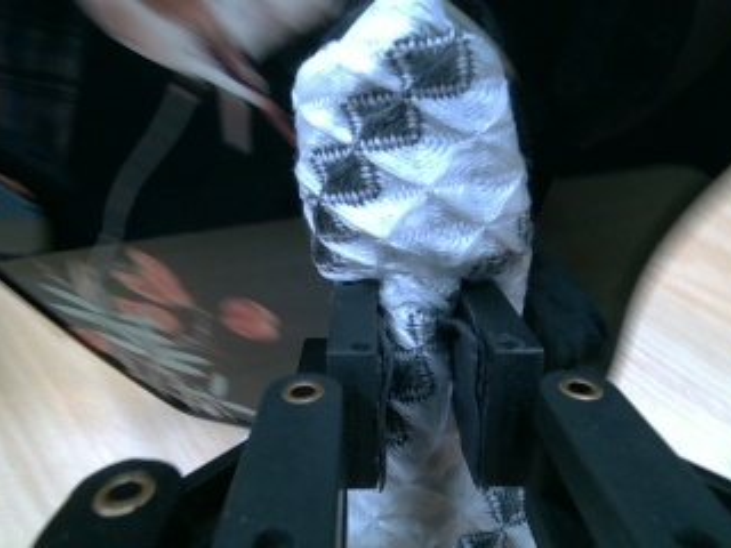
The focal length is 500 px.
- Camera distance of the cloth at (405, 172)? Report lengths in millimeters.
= 77
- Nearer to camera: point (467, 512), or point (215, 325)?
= point (467, 512)
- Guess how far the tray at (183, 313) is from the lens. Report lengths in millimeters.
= 160
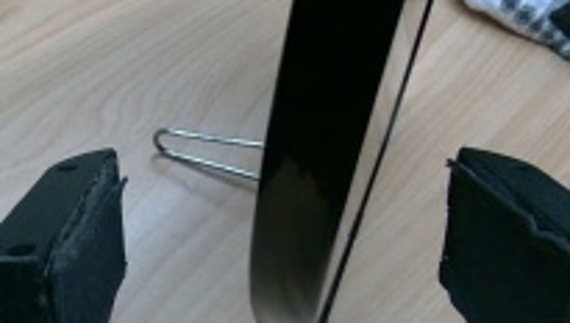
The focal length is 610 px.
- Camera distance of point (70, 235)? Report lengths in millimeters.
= 79
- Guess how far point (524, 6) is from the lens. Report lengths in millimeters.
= 358
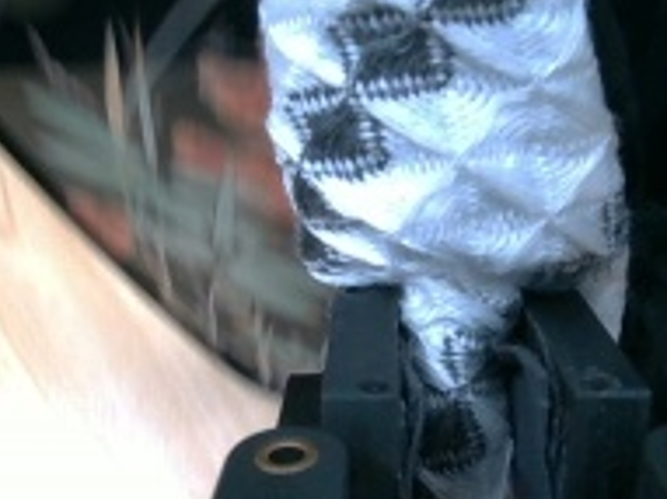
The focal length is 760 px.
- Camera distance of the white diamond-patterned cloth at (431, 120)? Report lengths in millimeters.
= 77
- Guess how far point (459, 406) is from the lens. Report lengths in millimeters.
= 85
